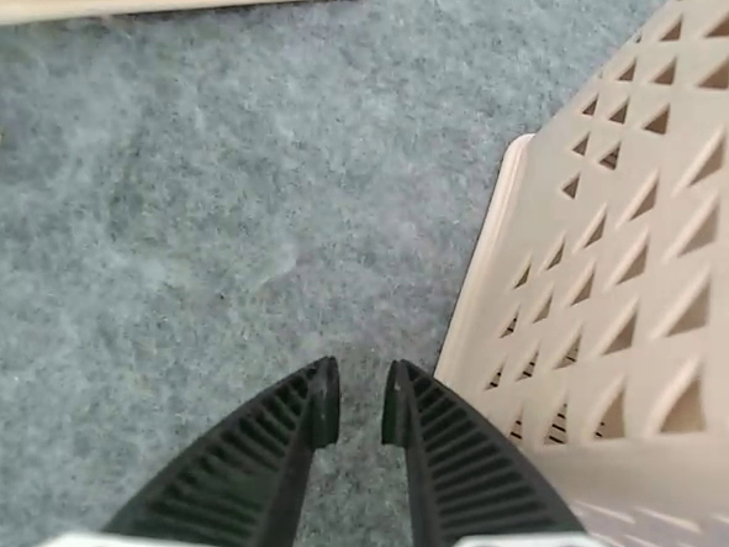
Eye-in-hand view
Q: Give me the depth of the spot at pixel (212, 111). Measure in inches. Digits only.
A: 7
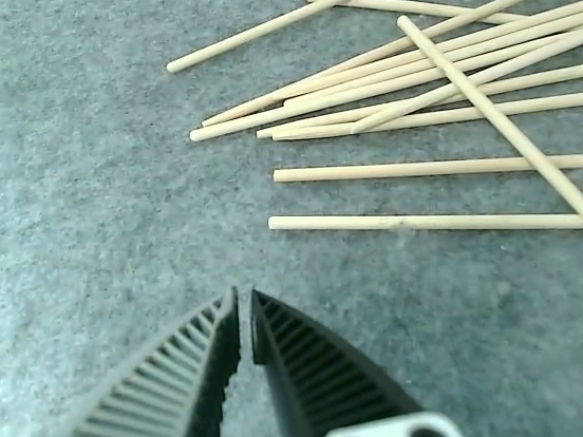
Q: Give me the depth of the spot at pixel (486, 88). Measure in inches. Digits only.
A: 9
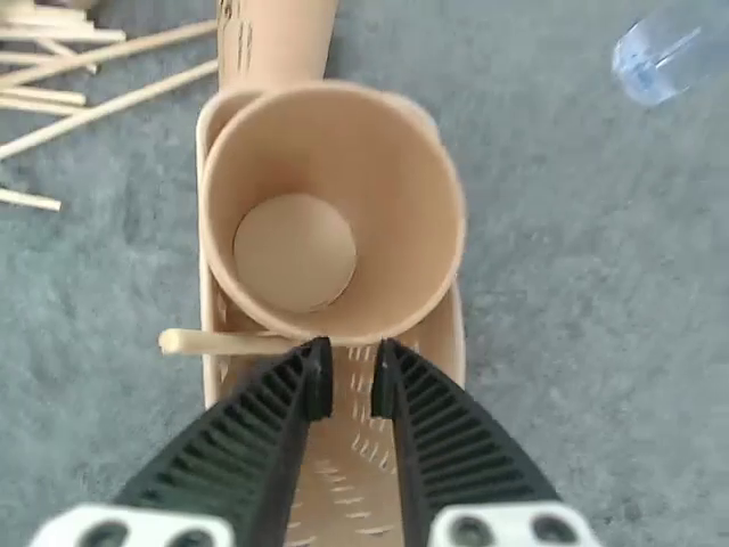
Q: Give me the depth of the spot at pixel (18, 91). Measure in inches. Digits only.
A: 11
